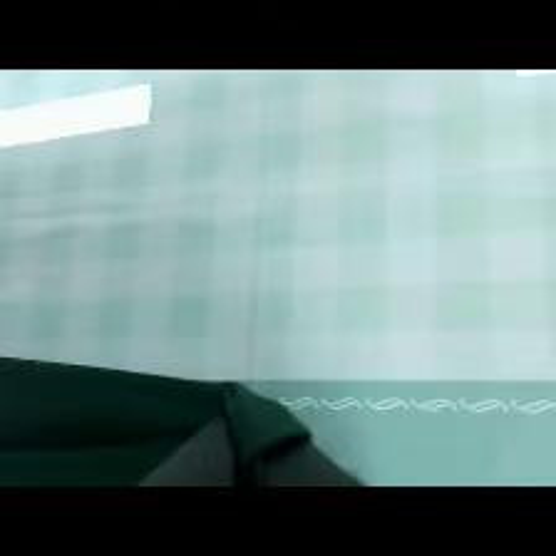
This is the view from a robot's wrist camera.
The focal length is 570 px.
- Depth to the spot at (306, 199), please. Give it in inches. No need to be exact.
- 20 in
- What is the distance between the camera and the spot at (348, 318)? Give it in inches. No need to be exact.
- 19 in
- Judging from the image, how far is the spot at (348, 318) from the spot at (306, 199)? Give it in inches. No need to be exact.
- 5 in
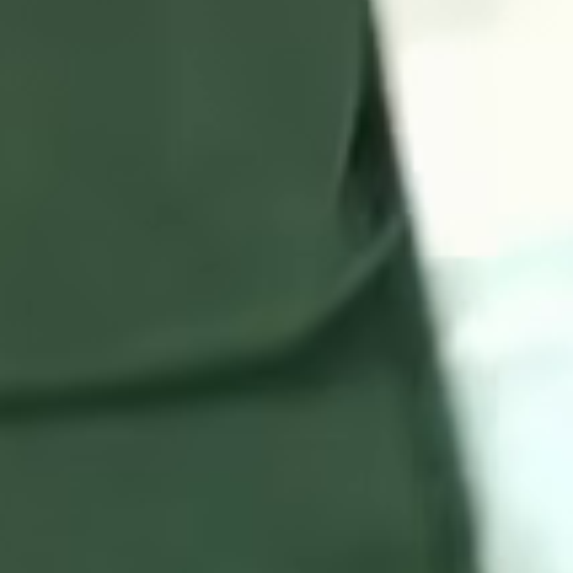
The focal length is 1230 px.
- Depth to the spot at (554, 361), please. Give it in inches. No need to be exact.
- 10 in
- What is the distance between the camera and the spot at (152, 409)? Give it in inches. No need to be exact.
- 12 in
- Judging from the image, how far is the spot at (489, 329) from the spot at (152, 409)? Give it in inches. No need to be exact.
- 3 in
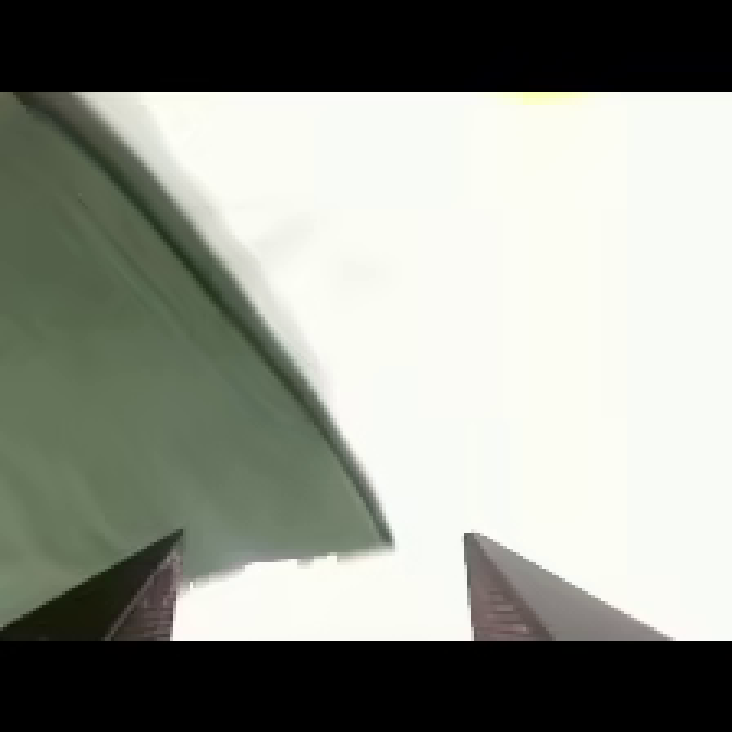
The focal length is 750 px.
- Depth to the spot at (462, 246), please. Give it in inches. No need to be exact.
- 8 in
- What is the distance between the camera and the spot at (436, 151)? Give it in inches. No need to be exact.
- 7 in
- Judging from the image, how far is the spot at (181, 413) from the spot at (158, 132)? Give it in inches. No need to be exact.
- 4 in
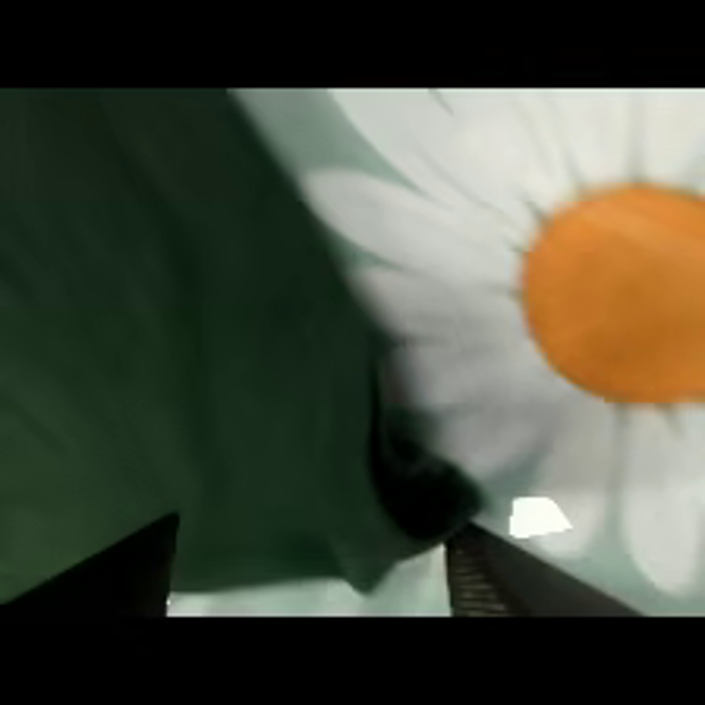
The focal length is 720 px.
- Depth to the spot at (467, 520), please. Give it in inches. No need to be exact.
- 7 in
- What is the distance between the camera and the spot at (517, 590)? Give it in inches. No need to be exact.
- 6 in
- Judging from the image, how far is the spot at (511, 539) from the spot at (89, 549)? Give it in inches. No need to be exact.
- 7 in
